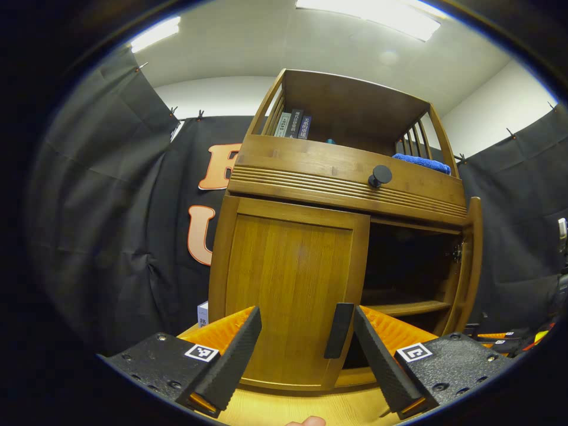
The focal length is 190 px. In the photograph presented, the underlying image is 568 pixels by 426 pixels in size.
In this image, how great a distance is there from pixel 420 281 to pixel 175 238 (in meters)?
1.109

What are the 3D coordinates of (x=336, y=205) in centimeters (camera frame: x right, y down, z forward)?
(9.4, -1.5, 32.9)

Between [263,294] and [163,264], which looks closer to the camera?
[263,294]

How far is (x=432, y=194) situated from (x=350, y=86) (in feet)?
1.825

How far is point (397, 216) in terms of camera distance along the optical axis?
1.071 ft

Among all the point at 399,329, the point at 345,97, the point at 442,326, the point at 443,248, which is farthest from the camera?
the point at 345,97

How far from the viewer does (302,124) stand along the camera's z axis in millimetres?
586

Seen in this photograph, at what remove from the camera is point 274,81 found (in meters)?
0.506

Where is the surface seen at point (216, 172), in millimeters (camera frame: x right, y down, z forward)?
(-358, -238, 928)

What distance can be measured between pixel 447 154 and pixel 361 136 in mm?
471

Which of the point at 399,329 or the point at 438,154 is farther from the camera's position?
the point at 438,154

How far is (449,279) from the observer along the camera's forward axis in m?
0.310

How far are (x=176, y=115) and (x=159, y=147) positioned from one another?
0.362 meters

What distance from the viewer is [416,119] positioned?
1.890 feet

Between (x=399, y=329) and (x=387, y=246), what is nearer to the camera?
(x=399, y=329)

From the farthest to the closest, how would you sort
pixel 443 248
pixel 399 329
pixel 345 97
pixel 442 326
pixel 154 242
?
pixel 154 242, pixel 345 97, pixel 443 248, pixel 442 326, pixel 399 329

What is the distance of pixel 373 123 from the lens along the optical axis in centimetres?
69.8

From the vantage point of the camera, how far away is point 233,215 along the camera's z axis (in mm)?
331

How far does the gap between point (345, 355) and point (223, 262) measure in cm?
31.3

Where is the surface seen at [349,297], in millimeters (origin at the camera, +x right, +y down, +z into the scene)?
(112, 172, 292)

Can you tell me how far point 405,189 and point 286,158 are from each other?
0.845 feet

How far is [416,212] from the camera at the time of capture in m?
0.317

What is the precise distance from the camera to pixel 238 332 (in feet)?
0.324
